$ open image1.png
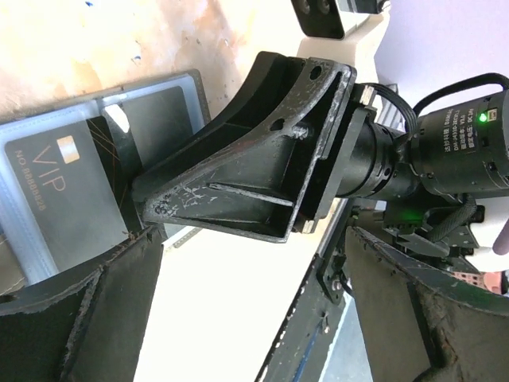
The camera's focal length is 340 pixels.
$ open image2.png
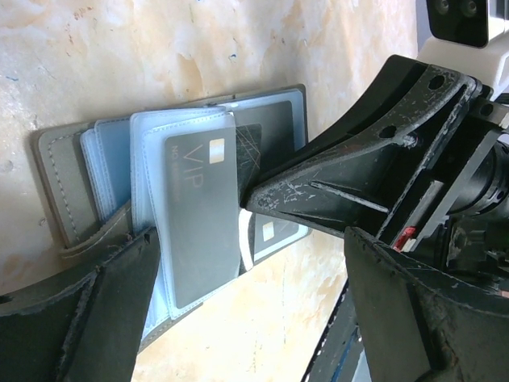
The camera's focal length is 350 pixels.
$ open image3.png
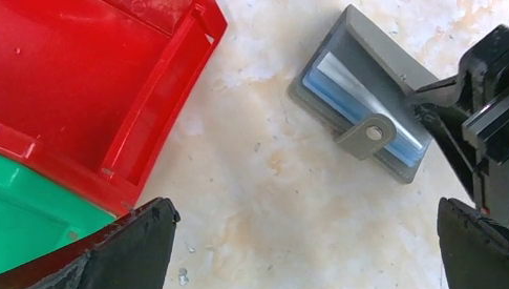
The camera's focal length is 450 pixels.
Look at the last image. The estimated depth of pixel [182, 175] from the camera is 26.1 centimetres.
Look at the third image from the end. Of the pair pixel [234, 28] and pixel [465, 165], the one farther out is pixel [234, 28].
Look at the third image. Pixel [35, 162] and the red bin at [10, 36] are 11.3 centimetres apart.
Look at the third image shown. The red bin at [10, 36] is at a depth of 25.1 centimetres.
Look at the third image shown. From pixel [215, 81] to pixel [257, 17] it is 5.5 centimetres.
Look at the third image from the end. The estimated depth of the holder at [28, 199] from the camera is 13.9 centimetres.
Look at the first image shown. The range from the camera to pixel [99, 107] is 16.4 centimetres.
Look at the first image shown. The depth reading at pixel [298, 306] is 36.4 centimetres.
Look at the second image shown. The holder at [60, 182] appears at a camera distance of 12.4 centimetres.
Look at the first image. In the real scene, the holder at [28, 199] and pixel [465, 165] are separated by 22.3 centimetres, point to point.
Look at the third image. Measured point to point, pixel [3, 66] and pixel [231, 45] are 12.4 centimetres apart.
